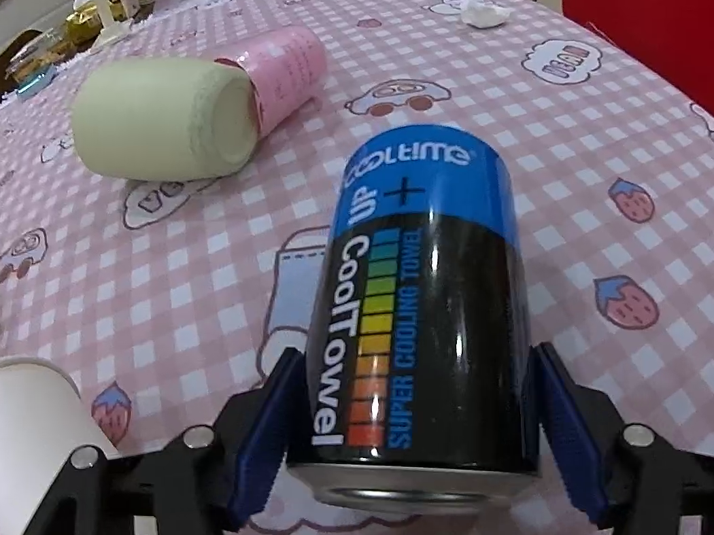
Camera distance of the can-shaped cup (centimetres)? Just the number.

9.4

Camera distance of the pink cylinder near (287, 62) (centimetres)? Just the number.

22.5

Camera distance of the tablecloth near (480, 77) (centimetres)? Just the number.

28.6

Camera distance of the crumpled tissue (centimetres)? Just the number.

33.9

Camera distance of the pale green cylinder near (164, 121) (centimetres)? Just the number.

17.8

